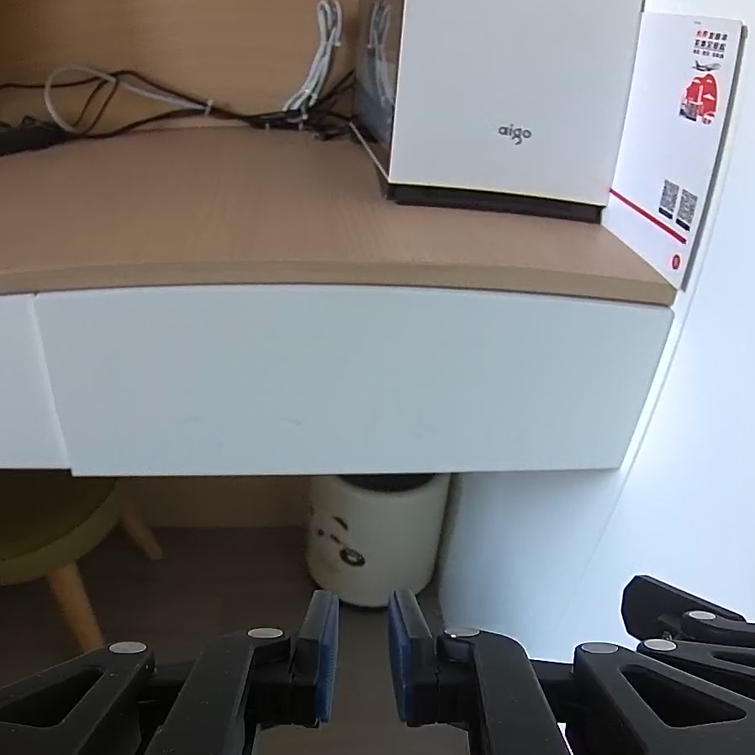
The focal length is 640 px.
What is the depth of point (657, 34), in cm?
40.0
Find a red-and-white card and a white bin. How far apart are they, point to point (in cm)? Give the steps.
Red-and-white card: at (685, 142), depth ≈ 39.8 cm
White bin: at (378, 537), depth ≈ 103.1 cm
Offset across the image ≈ 44.1 cm
Depth offset = 103.1 − 39.8 = 63.3 cm
Straight-line distance = √(offset across the image² + depth offset²) = √(44.1² + 63.3²) = 77.1 cm
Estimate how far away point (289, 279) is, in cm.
40.4
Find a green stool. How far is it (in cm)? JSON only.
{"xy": [13, 529], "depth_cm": 81.2}
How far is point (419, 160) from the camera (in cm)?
49.1
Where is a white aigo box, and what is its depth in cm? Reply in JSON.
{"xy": [517, 50], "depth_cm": 43.2}
